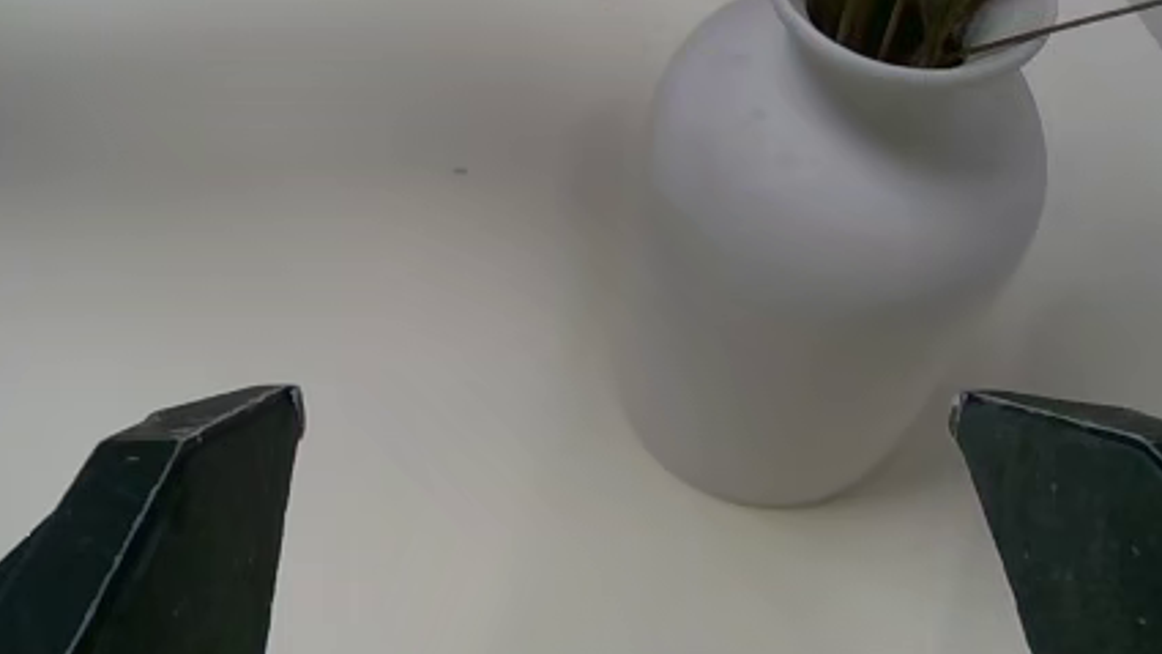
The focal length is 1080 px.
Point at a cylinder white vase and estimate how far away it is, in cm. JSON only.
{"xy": [838, 209], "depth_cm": 19.3}
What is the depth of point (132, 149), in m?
0.33
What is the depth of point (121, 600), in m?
0.06
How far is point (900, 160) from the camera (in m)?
0.19
